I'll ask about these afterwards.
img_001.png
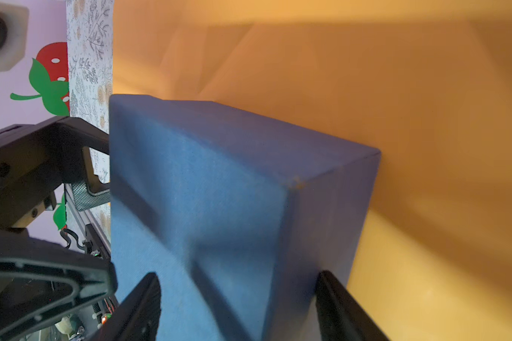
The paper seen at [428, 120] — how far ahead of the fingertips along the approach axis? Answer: approximately 3.2 cm
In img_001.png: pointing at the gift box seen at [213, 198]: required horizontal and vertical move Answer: left 0.7 cm and up 3.3 cm
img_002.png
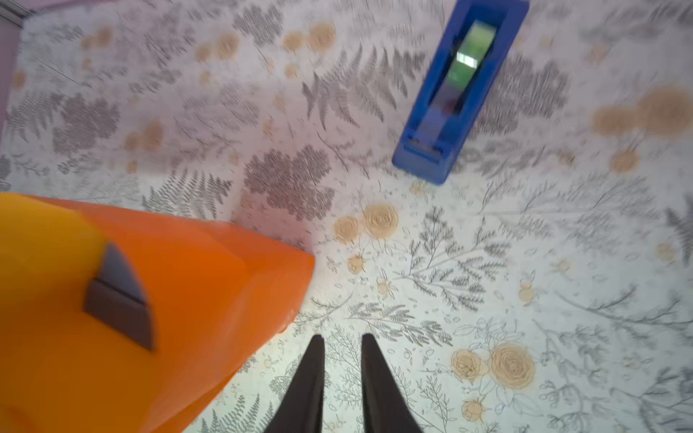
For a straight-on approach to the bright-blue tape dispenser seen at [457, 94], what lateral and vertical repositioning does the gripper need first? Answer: right 10.4 cm and up 7.7 cm
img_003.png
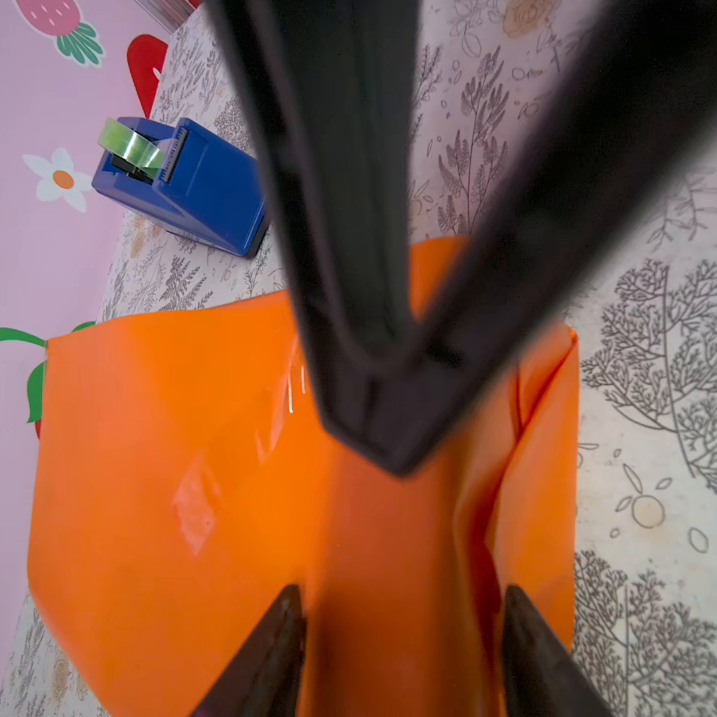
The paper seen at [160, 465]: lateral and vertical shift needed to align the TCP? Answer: left 7.7 cm and up 0.7 cm
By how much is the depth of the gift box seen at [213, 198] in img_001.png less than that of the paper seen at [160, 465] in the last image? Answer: 4.2 cm
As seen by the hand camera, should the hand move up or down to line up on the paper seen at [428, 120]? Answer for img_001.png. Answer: up
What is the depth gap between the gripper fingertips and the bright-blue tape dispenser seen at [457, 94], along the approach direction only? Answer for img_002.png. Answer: approximately 17.1 cm
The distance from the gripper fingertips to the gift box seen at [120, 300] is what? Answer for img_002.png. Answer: approximately 19.3 cm
